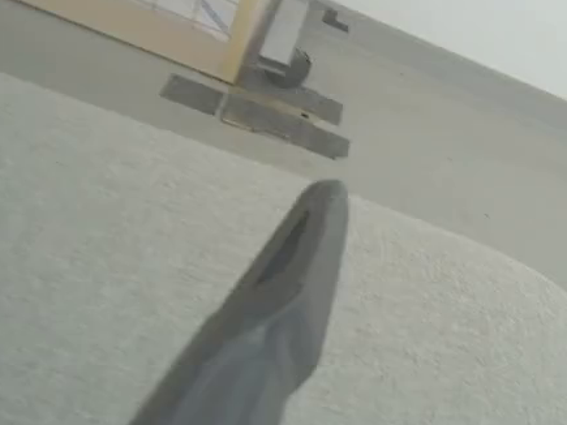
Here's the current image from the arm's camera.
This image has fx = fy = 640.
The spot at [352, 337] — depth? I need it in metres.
The depth is 0.320m.
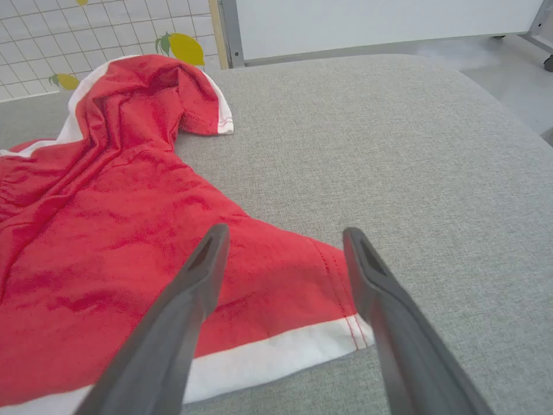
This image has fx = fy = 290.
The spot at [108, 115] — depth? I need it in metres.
The depth is 0.238m.
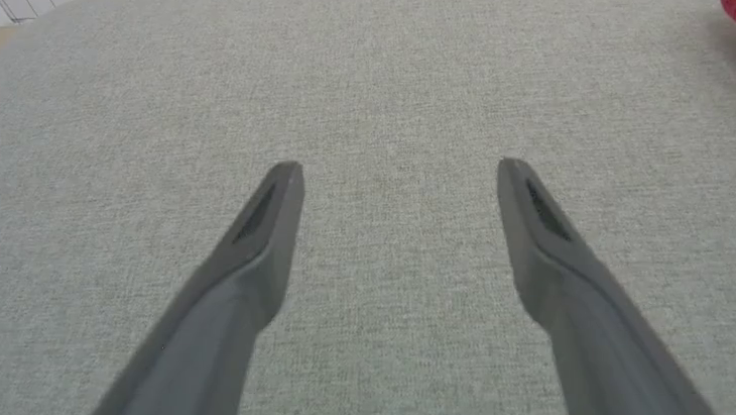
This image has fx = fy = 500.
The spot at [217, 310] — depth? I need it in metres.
The depth is 0.074m.
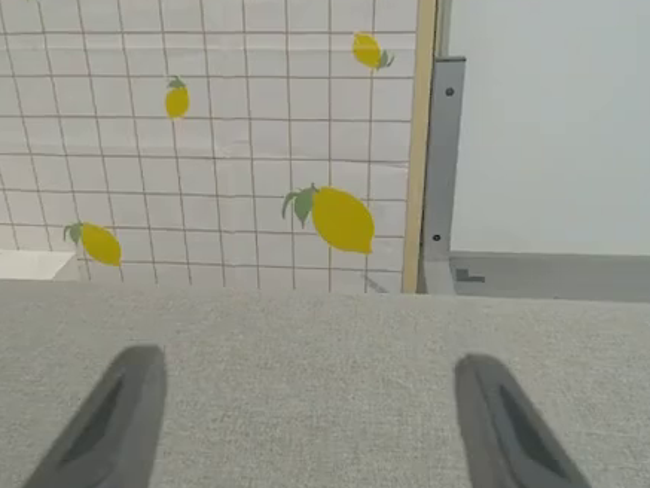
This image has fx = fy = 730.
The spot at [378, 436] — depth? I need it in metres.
The depth is 0.320m.
